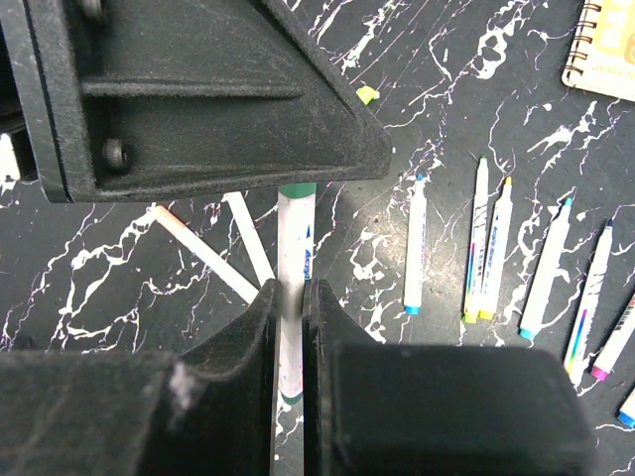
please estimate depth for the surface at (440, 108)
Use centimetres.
31.7 centimetres
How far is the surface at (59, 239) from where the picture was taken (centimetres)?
35.4 centimetres
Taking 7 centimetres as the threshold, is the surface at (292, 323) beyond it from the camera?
yes
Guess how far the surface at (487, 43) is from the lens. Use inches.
12.4 inches
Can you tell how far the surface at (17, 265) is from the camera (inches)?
14.1 inches
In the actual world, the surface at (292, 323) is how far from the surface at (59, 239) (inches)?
12.4 inches
